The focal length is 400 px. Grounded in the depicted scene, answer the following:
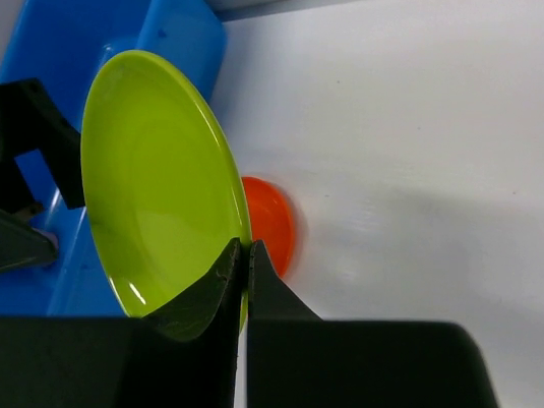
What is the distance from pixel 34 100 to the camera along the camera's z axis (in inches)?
10.86

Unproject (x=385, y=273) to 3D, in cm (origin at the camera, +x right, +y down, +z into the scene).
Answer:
(10.6, 6.4, 37.4)

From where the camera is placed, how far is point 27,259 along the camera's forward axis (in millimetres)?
200

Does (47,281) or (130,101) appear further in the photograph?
(47,281)

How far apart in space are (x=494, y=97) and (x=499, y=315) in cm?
19.0

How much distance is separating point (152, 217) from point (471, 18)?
1.191 ft

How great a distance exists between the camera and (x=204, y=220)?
18.8 cm

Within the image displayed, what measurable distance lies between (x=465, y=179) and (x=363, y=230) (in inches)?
4.03

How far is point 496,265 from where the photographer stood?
1.078 ft

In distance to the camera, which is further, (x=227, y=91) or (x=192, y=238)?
(x=227, y=91)

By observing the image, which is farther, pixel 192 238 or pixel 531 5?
pixel 531 5

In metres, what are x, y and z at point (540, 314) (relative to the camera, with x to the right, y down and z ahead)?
(0.204, 0.084, 0.306)

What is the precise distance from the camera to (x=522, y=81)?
13.79 inches

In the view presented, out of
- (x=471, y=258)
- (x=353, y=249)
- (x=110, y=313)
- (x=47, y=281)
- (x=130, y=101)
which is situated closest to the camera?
(x=130, y=101)

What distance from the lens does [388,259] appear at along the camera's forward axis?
0.375 metres

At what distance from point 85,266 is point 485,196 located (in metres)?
0.389

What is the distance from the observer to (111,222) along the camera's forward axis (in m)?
0.234

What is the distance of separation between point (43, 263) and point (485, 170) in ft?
1.124

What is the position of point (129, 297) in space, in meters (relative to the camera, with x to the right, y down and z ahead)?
(-0.084, 0.055, 0.233)

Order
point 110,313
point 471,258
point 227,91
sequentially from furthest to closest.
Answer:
point 227,91 → point 110,313 → point 471,258

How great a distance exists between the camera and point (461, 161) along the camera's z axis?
36.2cm

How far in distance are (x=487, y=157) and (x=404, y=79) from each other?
0.117 m

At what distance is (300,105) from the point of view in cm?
47.1
